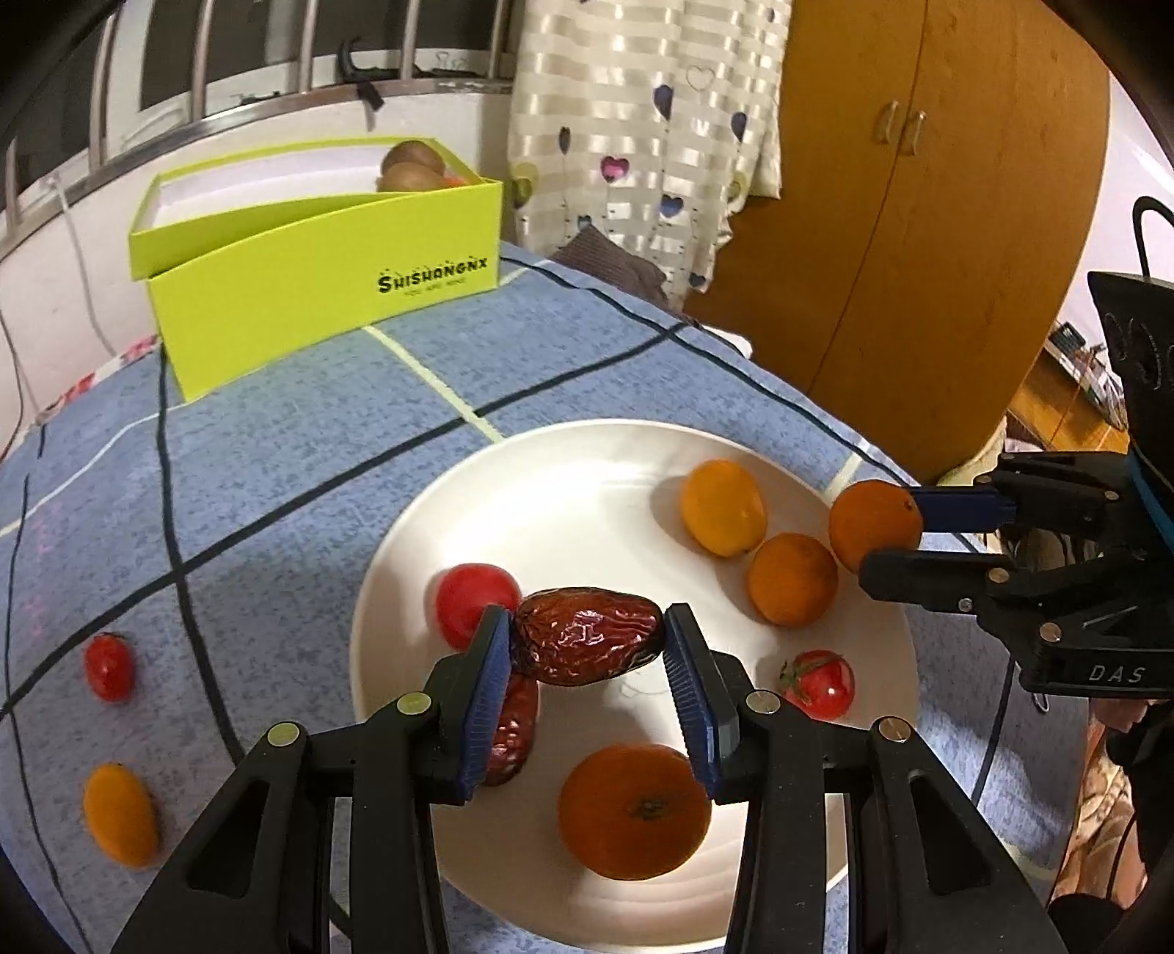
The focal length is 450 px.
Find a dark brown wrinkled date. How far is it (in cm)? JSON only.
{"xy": [572, 634], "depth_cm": 10.5}
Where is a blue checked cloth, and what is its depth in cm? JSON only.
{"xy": [242, 511], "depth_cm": 16.5}
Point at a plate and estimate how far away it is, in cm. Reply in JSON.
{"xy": [564, 505], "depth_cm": 18.5}
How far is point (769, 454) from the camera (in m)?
0.23
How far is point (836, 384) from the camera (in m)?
0.85
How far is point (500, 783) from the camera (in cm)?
10.9
